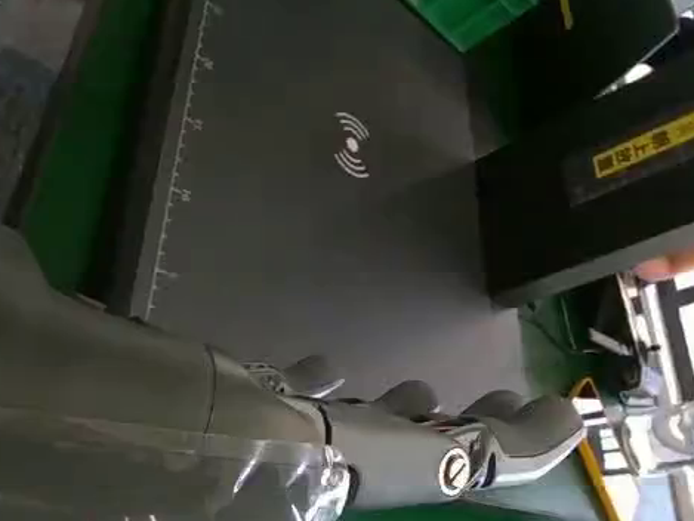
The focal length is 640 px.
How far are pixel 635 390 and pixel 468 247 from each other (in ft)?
1.097

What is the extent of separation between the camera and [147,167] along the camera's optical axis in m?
0.365

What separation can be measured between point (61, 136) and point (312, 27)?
239 millimetres

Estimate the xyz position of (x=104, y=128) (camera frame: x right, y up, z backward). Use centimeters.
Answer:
(-13.9, 7.7, -38.2)

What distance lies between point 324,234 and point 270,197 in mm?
49

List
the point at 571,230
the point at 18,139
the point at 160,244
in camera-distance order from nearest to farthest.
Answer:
the point at 160,244, the point at 571,230, the point at 18,139

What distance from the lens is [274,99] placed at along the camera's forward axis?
45.3 cm

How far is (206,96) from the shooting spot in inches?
15.96

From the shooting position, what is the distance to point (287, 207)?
425mm

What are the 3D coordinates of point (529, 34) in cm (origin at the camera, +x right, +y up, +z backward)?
(27.4, 34.0, -92.4)

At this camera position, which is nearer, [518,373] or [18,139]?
[518,373]

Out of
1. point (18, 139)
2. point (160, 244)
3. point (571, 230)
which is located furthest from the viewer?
point (18, 139)

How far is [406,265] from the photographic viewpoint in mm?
501

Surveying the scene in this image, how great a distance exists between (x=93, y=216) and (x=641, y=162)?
1.344 ft

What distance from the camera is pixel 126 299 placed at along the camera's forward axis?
1.077 feet

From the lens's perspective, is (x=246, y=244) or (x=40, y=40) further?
(x=40, y=40)

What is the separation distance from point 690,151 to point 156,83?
392 mm

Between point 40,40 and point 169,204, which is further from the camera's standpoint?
point 40,40

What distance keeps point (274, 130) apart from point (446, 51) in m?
0.346

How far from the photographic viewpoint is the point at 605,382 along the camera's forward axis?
76.9 centimetres

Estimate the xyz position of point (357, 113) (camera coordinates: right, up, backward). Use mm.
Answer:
(10, 122, -527)

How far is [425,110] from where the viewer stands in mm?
620

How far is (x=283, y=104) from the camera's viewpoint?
45.9cm
